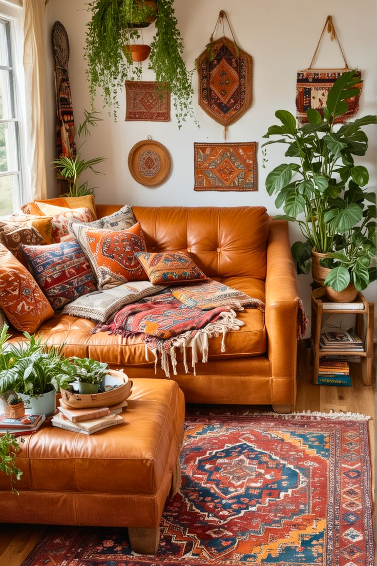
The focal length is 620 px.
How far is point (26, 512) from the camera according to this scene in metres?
2.15

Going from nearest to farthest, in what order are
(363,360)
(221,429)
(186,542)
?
(186,542) < (221,429) < (363,360)

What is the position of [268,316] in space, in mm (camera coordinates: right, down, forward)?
(396, 167, 3102)

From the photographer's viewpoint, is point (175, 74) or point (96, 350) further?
point (175, 74)

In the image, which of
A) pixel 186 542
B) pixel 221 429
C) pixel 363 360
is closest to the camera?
pixel 186 542

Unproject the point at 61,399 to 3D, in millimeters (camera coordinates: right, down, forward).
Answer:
(-460, 422, 2260)

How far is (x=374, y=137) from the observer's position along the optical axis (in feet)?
11.7

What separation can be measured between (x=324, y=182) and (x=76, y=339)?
1588 millimetres

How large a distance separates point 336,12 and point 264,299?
1867 mm

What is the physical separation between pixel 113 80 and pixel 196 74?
0.58 meters

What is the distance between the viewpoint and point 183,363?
3.08 metres

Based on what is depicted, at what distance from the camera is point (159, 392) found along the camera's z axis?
2504 mm

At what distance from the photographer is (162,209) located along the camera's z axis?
159 inches

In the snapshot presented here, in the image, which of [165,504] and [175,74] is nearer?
[165,504]

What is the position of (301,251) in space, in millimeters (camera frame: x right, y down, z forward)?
(699, -192, 3867)

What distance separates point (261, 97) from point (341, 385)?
6.27 ft

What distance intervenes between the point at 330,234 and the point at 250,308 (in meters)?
0.80

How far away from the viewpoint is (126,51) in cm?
397

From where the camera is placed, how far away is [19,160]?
4000mm

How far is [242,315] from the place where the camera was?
3215 millimetres

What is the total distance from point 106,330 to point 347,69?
87.7 inches

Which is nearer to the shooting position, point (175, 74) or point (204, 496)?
point (204, 496)

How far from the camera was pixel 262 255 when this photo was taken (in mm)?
3848
